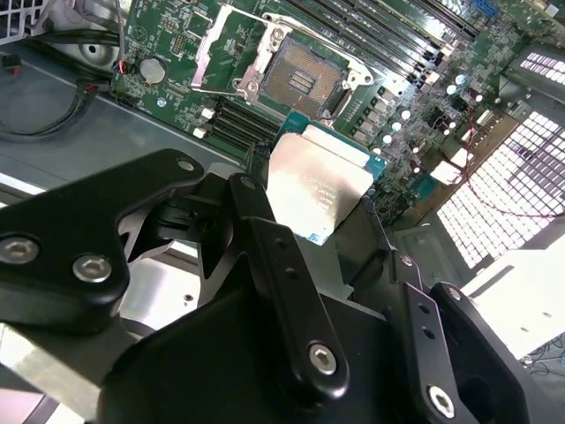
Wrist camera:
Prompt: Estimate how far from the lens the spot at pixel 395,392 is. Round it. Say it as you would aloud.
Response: Seven centimetres.

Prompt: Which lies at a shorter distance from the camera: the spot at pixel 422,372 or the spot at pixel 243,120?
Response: The spot at pixel 422,372.

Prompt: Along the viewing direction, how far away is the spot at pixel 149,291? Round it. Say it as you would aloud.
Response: Forty-one centimetres.

